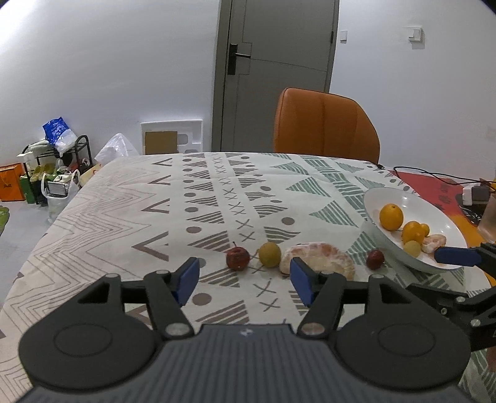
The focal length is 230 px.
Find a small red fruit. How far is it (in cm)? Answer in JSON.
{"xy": [238, 259], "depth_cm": 23.7}
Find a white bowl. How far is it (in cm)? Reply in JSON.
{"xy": [434, 211], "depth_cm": 32.5}
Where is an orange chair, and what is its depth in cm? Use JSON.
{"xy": [325, 124], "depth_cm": 81.2}
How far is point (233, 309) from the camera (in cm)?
20.1
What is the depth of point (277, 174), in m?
0.44
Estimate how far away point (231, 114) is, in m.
1.61
